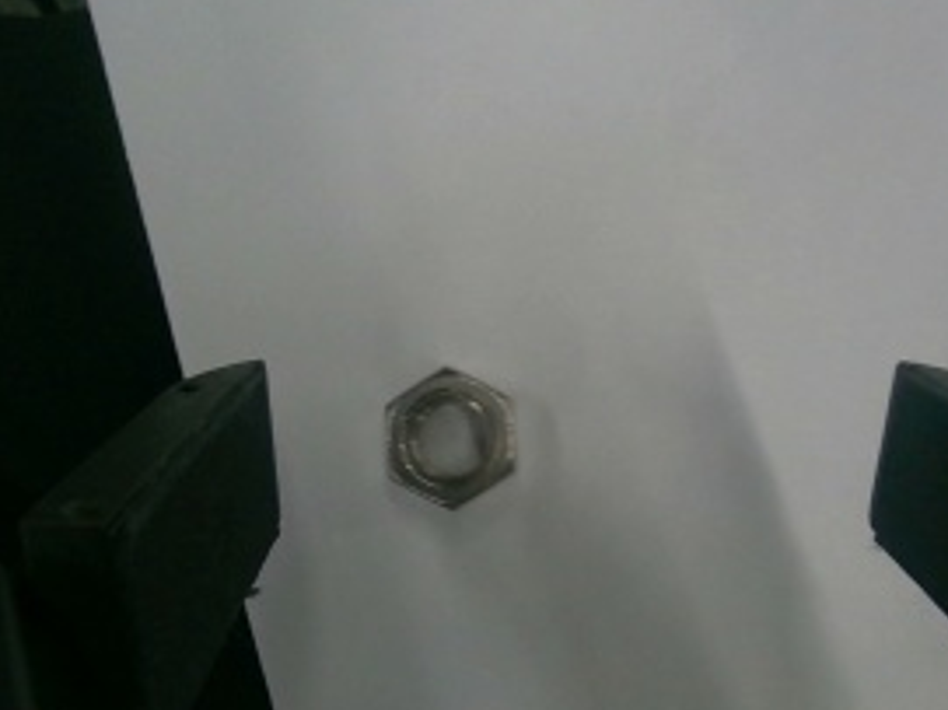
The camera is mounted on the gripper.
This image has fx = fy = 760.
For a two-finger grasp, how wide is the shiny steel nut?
2.0 cm
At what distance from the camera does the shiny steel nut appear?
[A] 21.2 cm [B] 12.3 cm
[B] 12.3 cm
